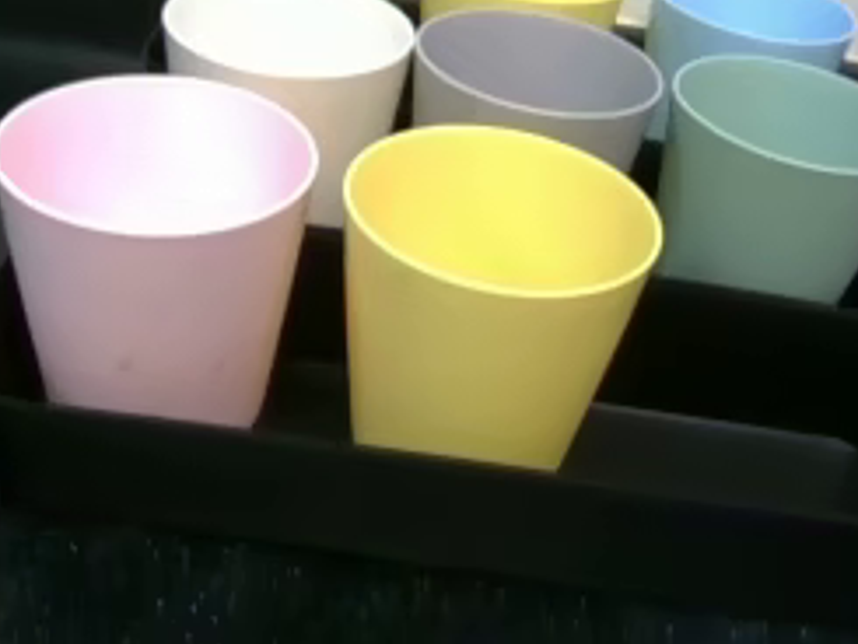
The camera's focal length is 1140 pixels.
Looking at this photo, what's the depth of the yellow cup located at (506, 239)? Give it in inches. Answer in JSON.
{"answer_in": 11.9}
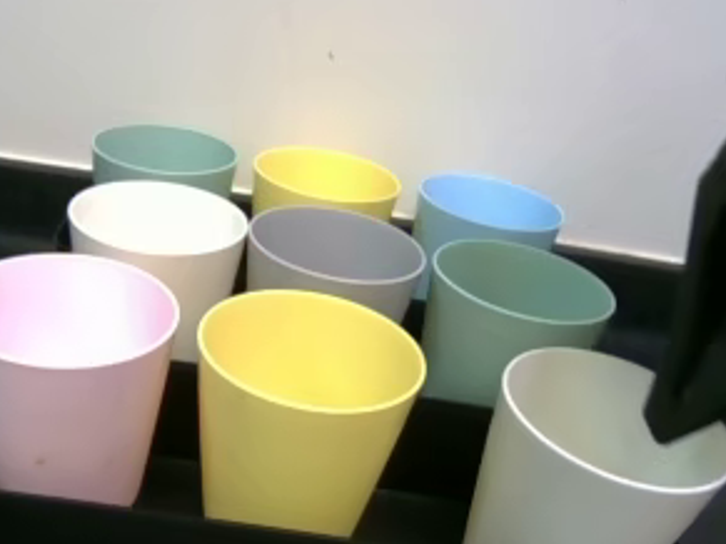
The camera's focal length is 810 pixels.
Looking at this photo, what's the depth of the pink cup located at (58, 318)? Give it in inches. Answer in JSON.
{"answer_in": 11.8}
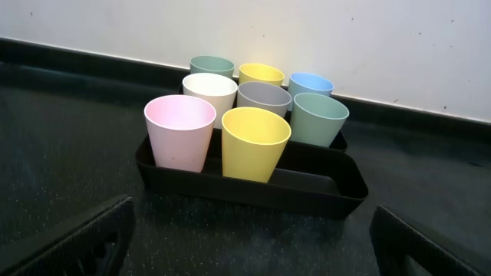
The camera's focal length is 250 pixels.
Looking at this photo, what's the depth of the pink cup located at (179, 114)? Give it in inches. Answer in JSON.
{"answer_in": 11.8}
